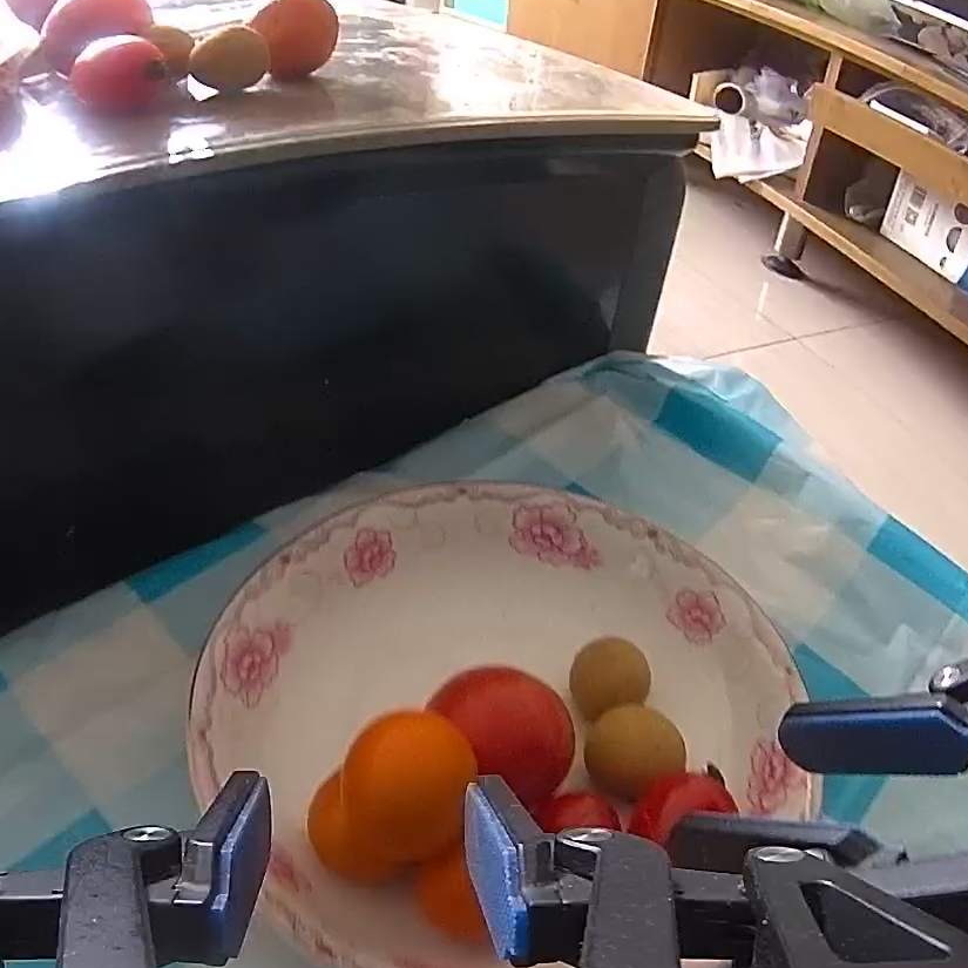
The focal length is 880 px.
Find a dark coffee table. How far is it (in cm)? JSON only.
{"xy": [377, 119], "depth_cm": 24.1}
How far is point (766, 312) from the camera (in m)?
1.032
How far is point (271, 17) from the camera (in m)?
0.261
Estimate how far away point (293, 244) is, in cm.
25.7
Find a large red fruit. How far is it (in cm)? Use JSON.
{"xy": [512, 729], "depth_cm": 21.5}
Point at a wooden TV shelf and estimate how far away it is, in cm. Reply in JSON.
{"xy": [967, 181], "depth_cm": 76.6}
